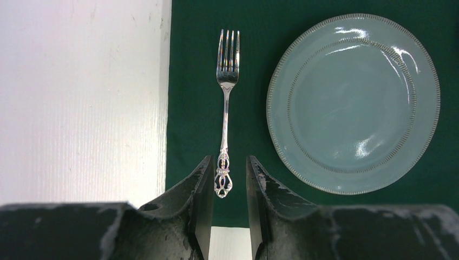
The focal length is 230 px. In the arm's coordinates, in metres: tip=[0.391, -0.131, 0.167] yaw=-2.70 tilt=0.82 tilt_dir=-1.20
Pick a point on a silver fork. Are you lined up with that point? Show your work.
Silver fork: at (227, 70)
Where the gripper would land if it went straight down: (223, 137)
Offset right in the picture ~ 0.006 m
Offset up in the picture ~ 0.082 m
Picture right, in the arm's axes = (cos(yaw), sin(yaw)) = (cos(-2.70), sin(-2.70)) = (-0.904, -0.427)
Picture up, in the arm's axes = (-sin(yaw), cos(yaw)) = (0.427, -0.904)
Move = offset right * picture right + offset up * picture up = 0.006 * (-0.904, -0.427) + 0.082 * (0.427, -0.904) = (0.030, -0.077) m
Goal = tip + move = (0.391, -0.131) + (0.030, -0.077) = (0.421, -0.208) m
Length of the move = sqrt(0.030**2 + (-0.077)**2) = 0.083 m
Lined up (within 0.02 m)? 0.083 >= 0.02, so no
